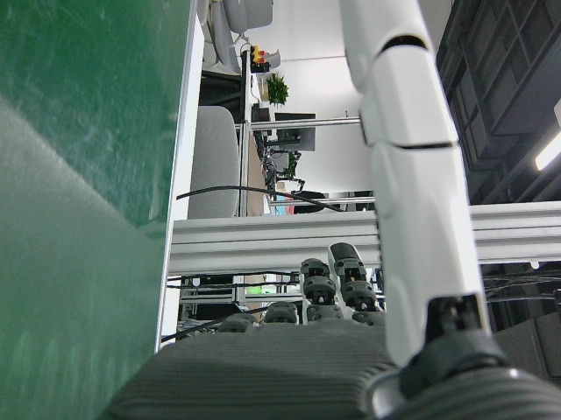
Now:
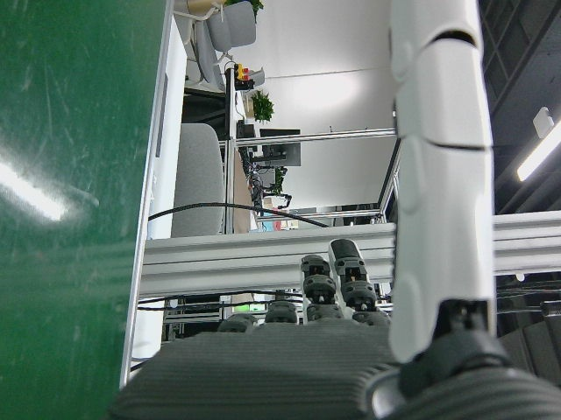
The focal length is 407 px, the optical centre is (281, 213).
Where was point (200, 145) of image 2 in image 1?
[216, 129]
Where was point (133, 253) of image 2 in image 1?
[164, 234]
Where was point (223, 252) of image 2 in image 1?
[242, 234]
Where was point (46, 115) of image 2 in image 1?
[87, 101]
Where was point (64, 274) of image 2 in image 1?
[102, 250]
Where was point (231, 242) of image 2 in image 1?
[251, 225]
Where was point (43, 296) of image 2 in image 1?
[85, 270]
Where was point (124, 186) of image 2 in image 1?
[153, 169]
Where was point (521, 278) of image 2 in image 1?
[536, 266]
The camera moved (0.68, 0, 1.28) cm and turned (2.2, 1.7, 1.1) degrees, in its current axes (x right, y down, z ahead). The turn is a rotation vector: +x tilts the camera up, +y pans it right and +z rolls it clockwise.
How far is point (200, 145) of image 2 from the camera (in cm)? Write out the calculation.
In image 1: (216, 129)
Lens distortion: small
Without the rotation = (216, 129) rotated by (-2.2, -1.7, -1.1) degrees = (203, 146)
Shift in x = 203 - 200 = 3 px, too small to triangulate
Depth by eye ≈ 148.1 cm
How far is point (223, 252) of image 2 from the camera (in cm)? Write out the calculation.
In image 1: (242, 234)
Lens distortion: small
Without the rotation = (242, 234) rotated by (-2.2, -1.7, -1.1) degrees = (230, 251)
Shift in x = 230 - 223 = 7 px, too small to triangulate
Depth by eye ≈ 45.7 cm
